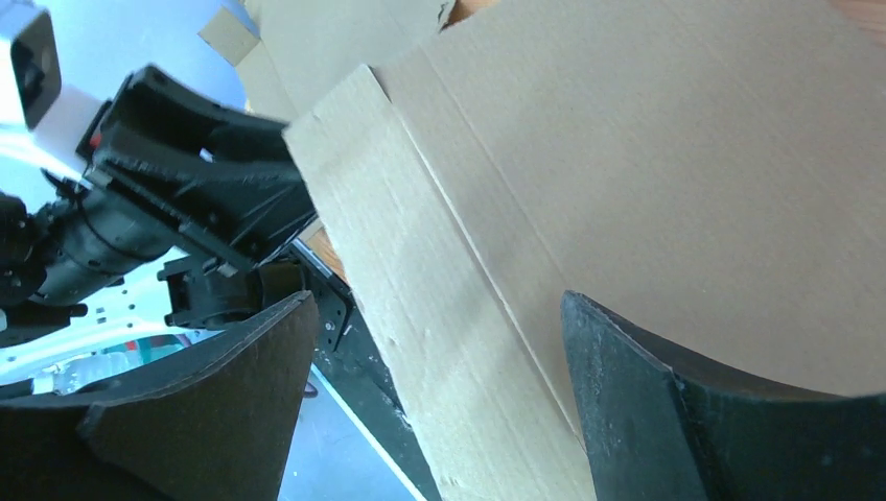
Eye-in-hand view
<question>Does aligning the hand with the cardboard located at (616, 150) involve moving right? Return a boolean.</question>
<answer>true</answer>
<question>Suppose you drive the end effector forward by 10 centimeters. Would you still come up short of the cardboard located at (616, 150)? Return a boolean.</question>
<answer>false</answer>
